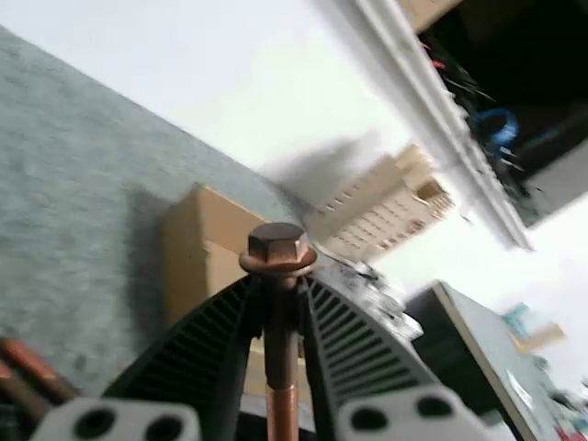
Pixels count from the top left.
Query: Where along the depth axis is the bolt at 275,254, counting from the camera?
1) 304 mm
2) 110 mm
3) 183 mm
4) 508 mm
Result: 2
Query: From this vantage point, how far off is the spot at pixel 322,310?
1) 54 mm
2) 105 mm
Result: 2
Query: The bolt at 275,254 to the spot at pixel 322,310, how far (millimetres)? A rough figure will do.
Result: 19 mm
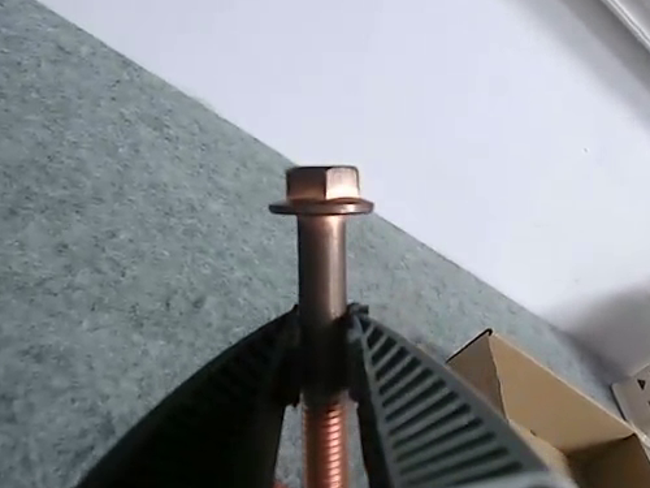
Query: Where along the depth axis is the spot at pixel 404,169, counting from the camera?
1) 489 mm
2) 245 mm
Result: 1
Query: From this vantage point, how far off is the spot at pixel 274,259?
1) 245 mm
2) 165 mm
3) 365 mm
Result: 3
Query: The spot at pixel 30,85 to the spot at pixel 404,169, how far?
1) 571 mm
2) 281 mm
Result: 2
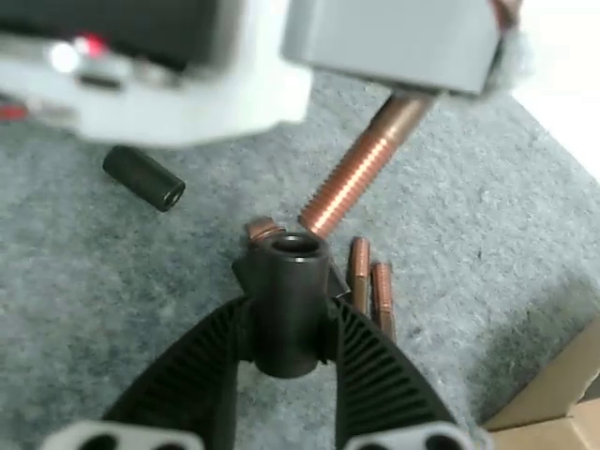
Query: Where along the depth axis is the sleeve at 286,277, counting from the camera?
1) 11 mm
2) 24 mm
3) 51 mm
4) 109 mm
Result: 4
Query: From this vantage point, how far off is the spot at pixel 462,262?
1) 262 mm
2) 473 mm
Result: 1
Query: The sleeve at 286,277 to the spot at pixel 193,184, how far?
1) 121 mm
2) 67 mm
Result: 1
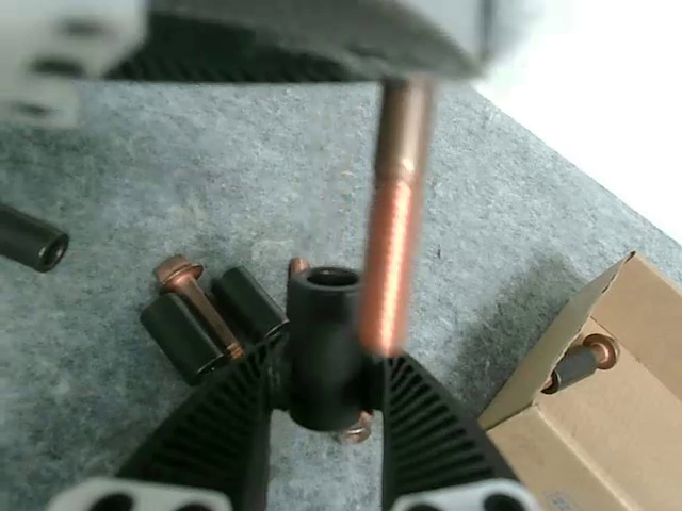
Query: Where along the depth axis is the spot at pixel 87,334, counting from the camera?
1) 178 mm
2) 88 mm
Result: 1
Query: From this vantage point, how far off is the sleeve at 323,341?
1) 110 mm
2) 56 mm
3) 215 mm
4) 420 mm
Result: 1
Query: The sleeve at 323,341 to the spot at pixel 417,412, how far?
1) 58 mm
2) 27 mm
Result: 2
